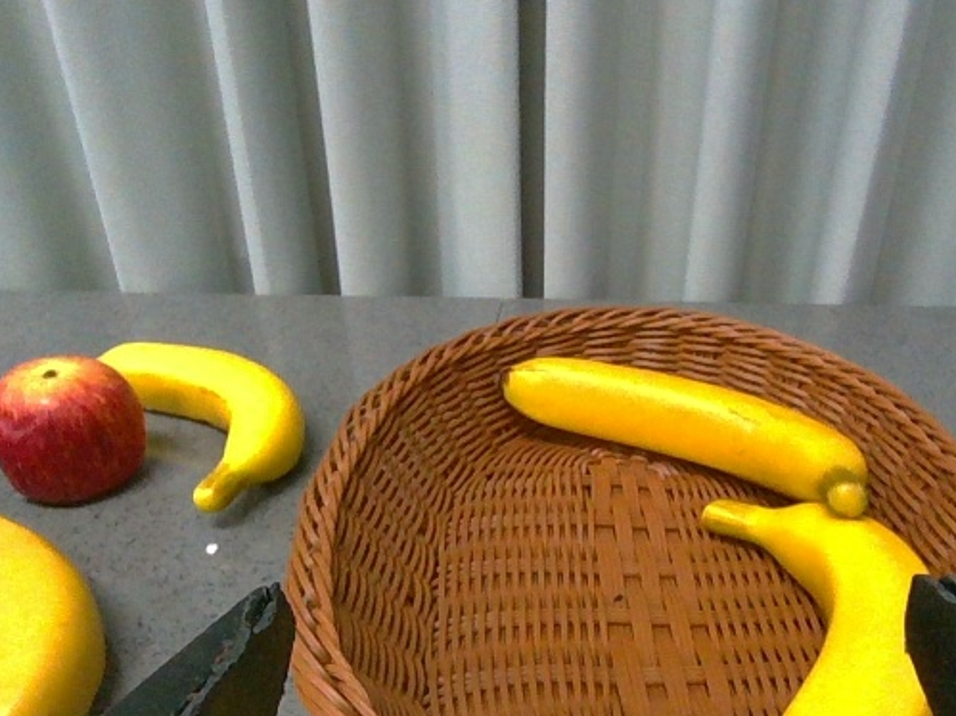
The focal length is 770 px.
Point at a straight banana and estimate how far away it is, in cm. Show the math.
Position in the image: (684, 425)
Edge pixels: (511, 368), (867, 477)
Size in pixels = sqrt((867 - 511)^2 + (477 - 368)^2) = 372 px
True size: about 17.8 cm
Distance = focal length * true size / size in pixels = 770 * 17.8 / 372 = 36.8 cm
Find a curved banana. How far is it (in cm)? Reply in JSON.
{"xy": [842, 709], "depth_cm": 21.2}
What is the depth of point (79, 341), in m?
0.559
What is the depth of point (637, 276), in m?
0.659
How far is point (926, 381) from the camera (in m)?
0.498
